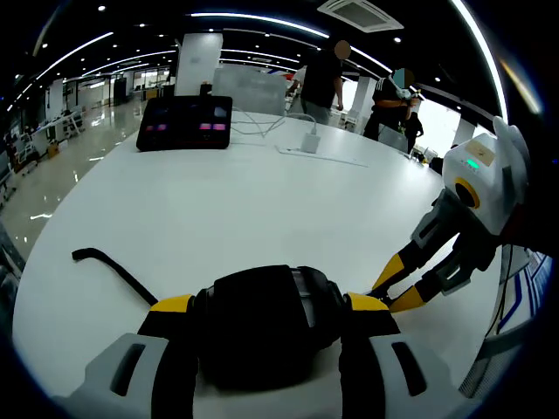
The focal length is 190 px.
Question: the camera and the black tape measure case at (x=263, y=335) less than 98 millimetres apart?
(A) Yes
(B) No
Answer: (A) Yes

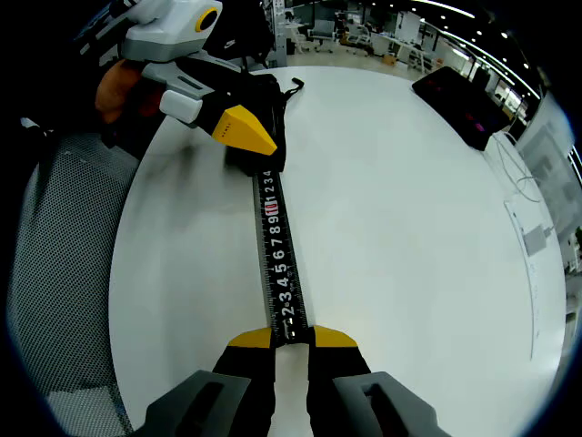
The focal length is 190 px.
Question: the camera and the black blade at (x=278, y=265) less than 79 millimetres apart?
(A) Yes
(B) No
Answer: (B) No

